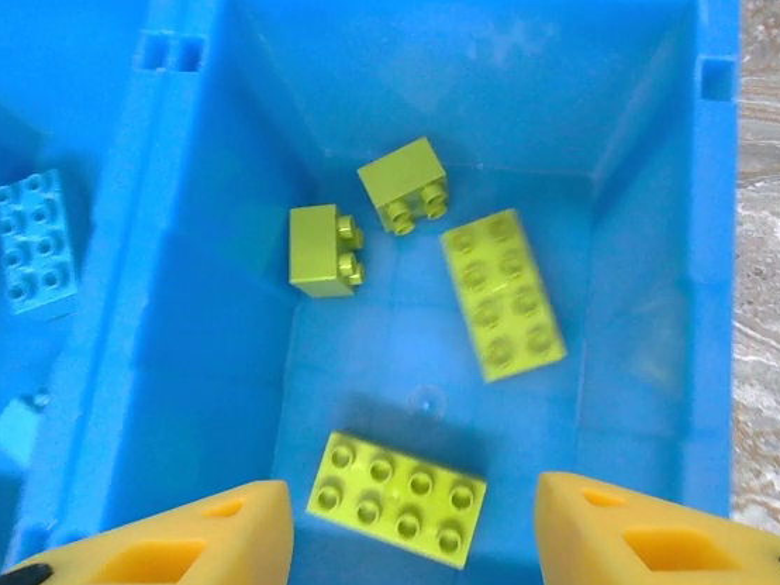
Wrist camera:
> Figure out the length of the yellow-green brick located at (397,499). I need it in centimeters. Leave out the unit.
6.3
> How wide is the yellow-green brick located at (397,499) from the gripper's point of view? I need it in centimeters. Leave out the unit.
3.3
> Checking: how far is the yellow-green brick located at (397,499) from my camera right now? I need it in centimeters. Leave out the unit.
20.9
